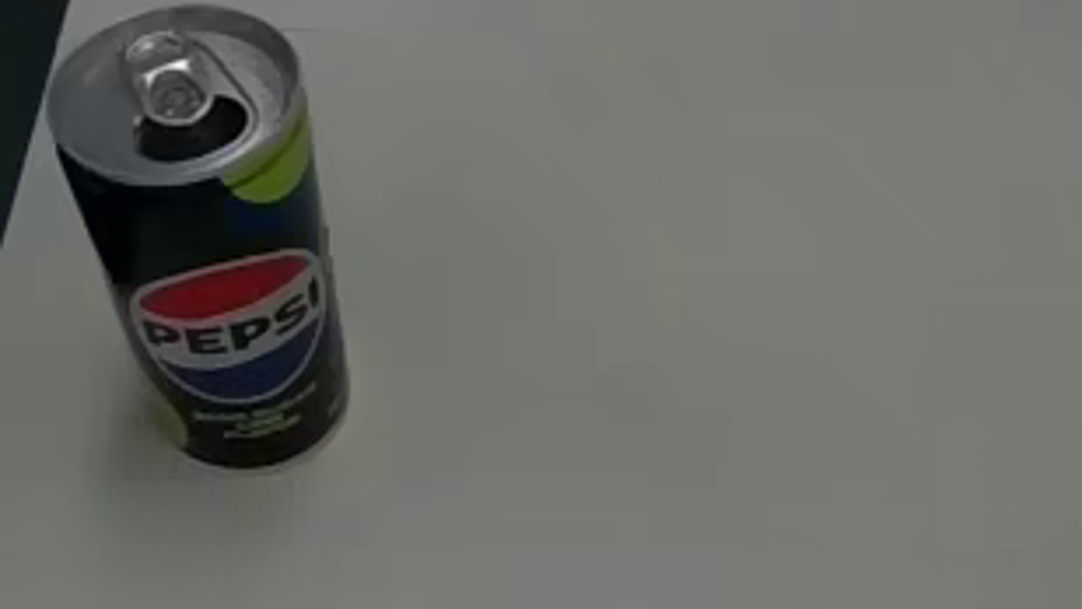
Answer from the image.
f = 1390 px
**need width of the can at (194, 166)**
4.7 centimetres.

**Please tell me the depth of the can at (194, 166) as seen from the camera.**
26.6 centimetres.

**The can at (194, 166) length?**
10.8 centimetres.

